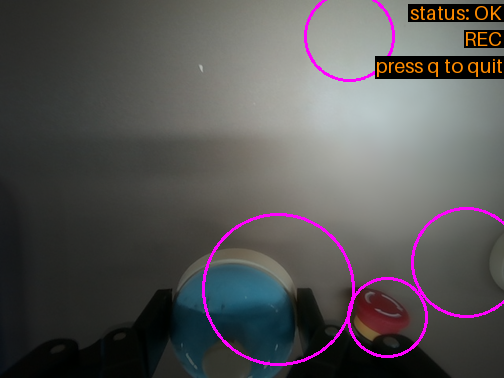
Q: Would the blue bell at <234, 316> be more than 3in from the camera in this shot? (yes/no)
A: yes
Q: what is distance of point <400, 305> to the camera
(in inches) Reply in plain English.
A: Measured from the camera, point <400, 305> is 8.8in away.
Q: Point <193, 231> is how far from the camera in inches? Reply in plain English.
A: From the lens, point <193, 231> is about 9.4in away.
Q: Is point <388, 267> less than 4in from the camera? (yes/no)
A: no
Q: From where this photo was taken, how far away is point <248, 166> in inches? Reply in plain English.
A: From the viewpoint of this photo, point <248, 166> is 8.9in away.
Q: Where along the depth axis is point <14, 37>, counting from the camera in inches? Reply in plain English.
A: The camera is separated from point <14, 37> by 8.7in.
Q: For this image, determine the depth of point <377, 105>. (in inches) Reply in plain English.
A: Measured from the camera, point <377, 105> is 8.3in away.
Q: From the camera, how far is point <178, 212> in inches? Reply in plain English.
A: Along the camera's viewing axis, point <178, 212> is 9.3in out.
